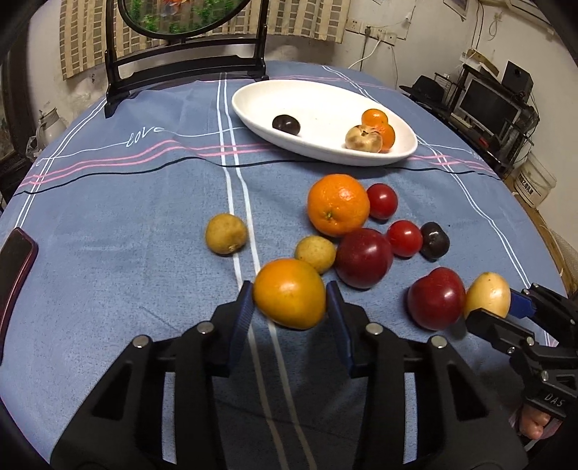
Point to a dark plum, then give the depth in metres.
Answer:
(286, 124), 0.217 metres

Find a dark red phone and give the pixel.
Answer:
(14, 264)

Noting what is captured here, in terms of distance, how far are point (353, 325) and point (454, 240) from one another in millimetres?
173

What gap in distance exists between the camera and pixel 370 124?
0.772 ft

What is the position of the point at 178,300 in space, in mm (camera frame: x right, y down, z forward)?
(-67, 43, 119)

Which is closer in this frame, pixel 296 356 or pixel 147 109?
pixel 296 356

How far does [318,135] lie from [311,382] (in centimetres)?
25.4

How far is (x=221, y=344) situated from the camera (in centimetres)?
7.1

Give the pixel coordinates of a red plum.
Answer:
(363, 257)

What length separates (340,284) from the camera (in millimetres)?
142

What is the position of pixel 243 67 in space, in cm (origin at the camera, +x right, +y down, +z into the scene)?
(-10.1, -36.0, 39.0)

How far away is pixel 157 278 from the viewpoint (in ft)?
0.41

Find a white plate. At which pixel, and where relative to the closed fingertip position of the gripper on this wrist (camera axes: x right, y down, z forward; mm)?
(314, 97), offset (44, -261, 203)

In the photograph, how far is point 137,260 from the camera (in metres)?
0.13

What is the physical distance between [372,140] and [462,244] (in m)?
0.15

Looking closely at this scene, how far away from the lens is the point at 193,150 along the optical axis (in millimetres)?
213

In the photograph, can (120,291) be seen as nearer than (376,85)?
Yes

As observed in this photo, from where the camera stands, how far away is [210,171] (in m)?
0.19

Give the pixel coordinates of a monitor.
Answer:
(487, 105)

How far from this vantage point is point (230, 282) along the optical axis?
0.13 meters

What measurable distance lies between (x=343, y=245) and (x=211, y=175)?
13.1 cm

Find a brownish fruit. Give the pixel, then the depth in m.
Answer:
(362, 139), 0.213 m

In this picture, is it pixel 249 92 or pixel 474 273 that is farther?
pixel 249 92
